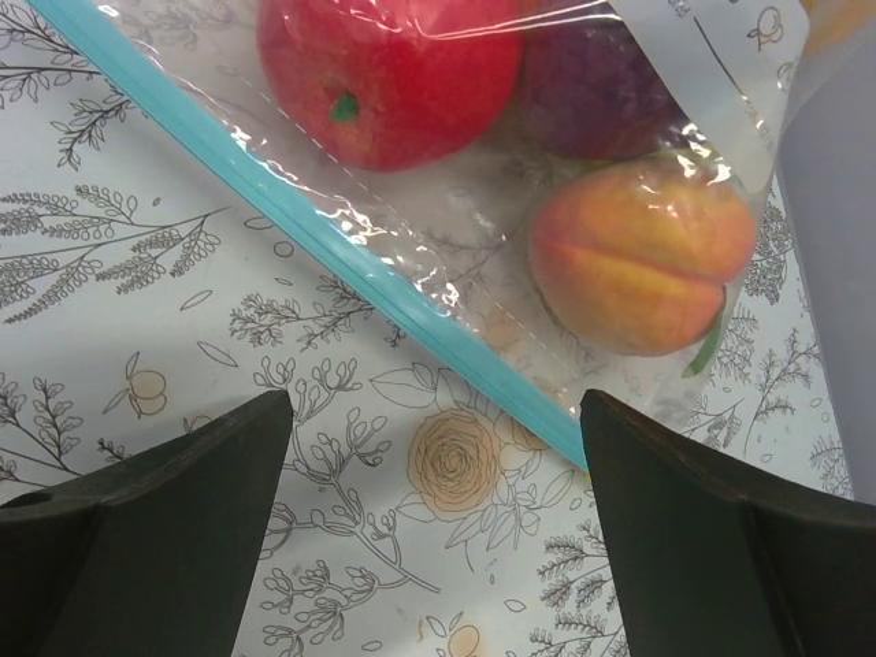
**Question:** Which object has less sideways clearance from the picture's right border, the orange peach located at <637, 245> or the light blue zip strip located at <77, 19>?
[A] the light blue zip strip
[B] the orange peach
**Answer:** B

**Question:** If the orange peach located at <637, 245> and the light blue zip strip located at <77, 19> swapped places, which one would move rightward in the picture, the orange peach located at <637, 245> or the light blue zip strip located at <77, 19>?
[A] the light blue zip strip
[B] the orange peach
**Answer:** A

